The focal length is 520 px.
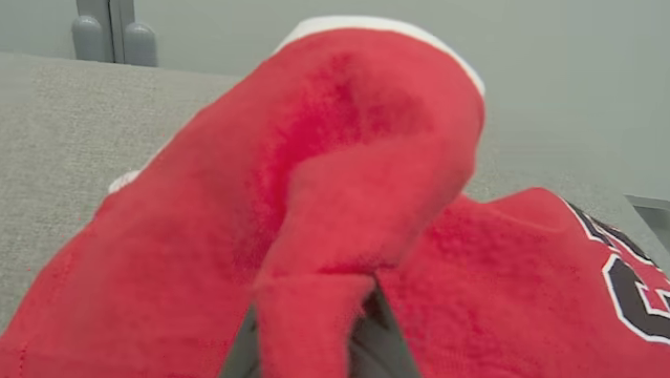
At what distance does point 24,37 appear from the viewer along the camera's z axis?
0.667 meters

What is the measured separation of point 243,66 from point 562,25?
0.443m

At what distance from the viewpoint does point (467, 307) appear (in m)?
0.203

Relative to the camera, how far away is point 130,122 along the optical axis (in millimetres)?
296

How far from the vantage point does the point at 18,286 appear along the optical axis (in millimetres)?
200

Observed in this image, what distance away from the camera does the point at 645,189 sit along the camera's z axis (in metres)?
0.967

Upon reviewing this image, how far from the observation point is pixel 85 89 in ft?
1.035

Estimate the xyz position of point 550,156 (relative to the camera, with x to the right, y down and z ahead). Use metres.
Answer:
(0.153, -0.022, 0.378)

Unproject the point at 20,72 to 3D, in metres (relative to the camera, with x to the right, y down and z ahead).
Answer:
(-0.202, -0.075, 0.319)

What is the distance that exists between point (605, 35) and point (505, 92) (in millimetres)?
149

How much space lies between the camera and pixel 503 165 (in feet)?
1.155

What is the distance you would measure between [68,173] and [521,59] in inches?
26.58

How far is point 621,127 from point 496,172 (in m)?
0.644

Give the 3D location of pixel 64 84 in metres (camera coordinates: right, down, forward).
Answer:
(-0.171, -0.066, 0.317)

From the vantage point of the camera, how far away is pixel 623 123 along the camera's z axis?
861 millimetres

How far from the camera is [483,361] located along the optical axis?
19.3 centimetres
